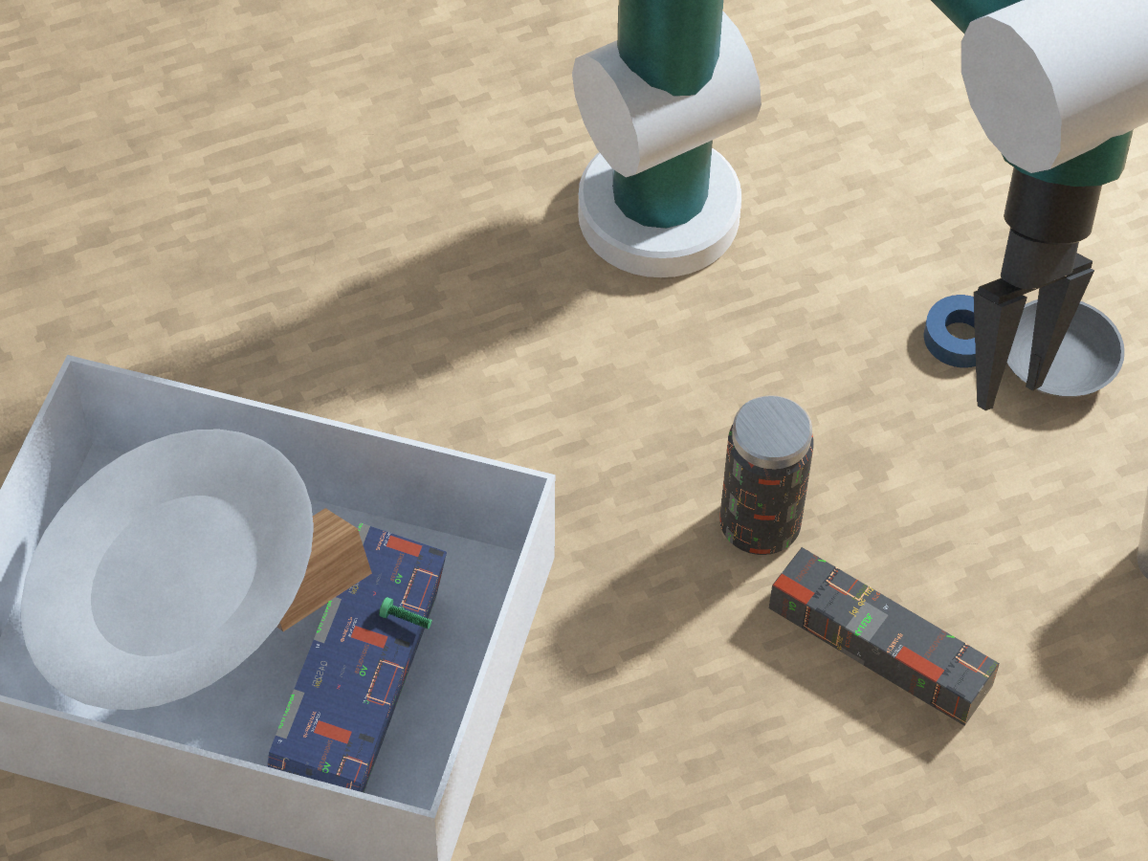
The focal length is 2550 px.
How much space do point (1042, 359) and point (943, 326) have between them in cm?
36.5

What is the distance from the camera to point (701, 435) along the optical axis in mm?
2116

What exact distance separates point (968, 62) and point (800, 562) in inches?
19.00

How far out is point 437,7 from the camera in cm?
238.7

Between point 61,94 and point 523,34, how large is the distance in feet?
1.399

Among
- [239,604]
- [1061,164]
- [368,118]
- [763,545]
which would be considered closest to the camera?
[1061,164]

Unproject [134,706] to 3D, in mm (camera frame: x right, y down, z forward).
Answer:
(-318, 200, 1845)

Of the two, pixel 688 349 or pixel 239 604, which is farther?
pixel 688 349

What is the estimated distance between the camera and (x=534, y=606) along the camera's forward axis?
6.575ft

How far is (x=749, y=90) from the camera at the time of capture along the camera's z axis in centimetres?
208.4

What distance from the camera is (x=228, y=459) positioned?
6.407 feet

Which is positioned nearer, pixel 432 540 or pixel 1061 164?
pixel 1061 164

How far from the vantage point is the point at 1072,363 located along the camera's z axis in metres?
2.157

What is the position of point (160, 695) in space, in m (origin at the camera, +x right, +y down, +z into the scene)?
(-0.299, 0.192, 1.844)

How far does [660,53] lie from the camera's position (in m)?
2.017

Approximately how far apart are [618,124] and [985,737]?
22.49 inches

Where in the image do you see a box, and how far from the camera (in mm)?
[358,666], 1898 mm

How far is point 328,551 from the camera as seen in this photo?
1906mm
